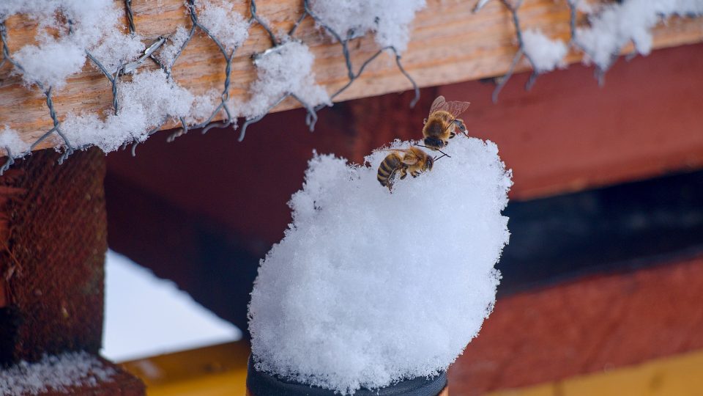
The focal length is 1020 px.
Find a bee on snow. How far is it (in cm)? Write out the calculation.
Pixel: (403, 165)
Endpoints: (376, 175), (430, 156)
Size in the image = √((430 - 376)² + (175 - 156)²) = 57 px
Physical size ≈ 1.1 cm
Distance = focal length · physical size / size in the image = 1020 · 1.1 / 57 = 19.7 cm
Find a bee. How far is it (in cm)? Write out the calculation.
Pixel: (444, 122)
Endpoints: (429, 148), (455, 102)
Size in the image = √((455 - 429)² + (148 - 102)²) = 53 px
Physical size ≈ 1.2 cm
Distance = focal length · physical size / size in the image = 1020 · 1.2 / 53 = 23.1 cm
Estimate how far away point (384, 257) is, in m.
0.183
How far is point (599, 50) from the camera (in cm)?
23.8
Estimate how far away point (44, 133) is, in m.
0.192
